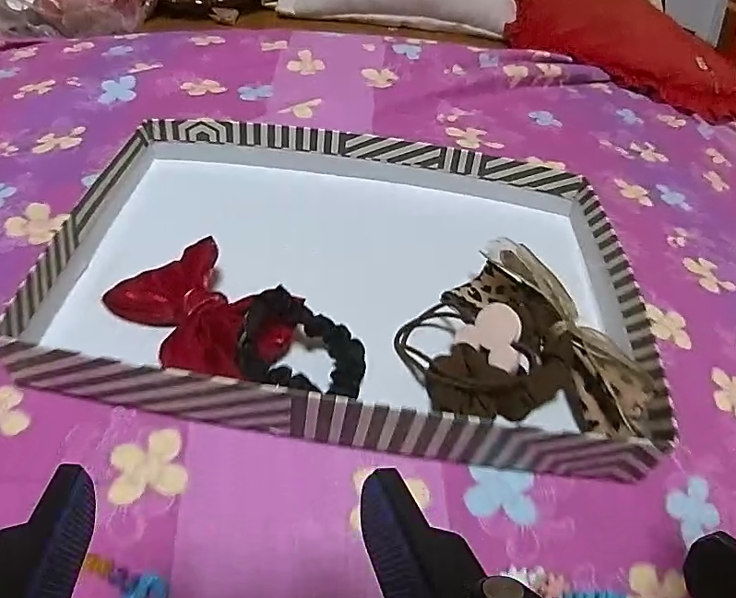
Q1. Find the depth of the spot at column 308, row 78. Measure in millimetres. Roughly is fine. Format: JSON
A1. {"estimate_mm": 545}

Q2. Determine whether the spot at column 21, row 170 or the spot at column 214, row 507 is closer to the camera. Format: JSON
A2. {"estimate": "spot at column 214, row 507"}

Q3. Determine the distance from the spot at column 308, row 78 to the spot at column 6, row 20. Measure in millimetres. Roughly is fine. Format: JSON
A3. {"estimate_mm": 574}

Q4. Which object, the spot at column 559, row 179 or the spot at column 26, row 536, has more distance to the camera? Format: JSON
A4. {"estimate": "spot at column 559, row 179"}

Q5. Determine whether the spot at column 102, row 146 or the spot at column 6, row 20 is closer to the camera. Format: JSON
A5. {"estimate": "spot at column 102, row 146"}

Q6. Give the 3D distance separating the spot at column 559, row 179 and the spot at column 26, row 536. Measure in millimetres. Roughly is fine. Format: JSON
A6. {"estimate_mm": 396}

